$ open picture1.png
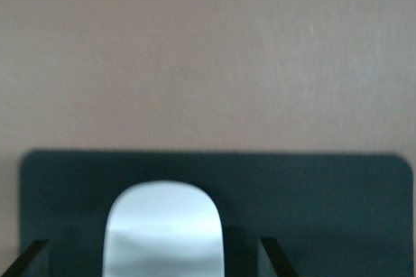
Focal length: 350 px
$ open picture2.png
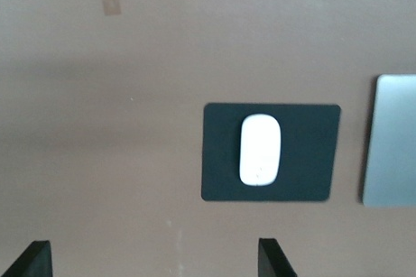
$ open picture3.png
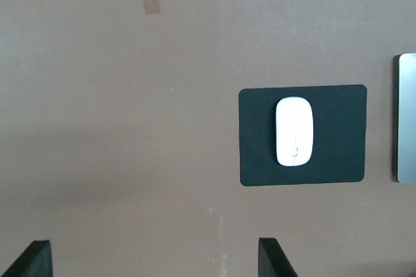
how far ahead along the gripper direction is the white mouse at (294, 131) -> 397 mm
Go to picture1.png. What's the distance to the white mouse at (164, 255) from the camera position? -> 165 mm
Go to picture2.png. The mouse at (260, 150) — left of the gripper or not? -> no
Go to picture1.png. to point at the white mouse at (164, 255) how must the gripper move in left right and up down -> 3 mm right, 5 mm down
